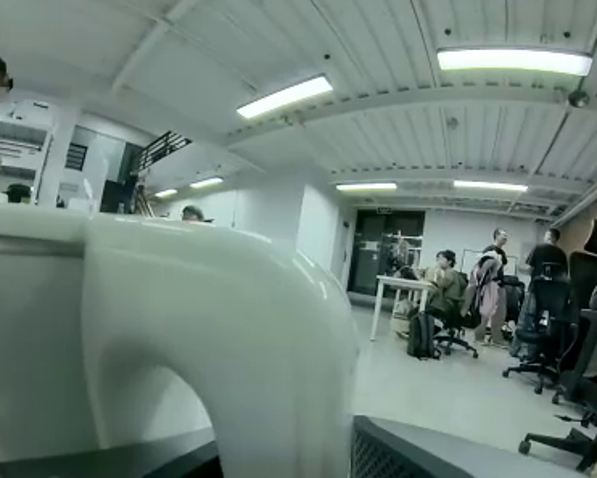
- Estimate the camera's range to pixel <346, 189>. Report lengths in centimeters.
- 491.2 centimeters
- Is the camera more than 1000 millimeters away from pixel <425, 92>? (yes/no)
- Yes
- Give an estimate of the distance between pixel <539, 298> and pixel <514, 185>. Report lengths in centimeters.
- 193.7 centimeters
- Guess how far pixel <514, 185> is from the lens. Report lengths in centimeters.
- 305.1 centimeters
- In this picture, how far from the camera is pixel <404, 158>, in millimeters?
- 4114 millimeters
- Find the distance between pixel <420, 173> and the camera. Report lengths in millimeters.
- 4268 millimeters
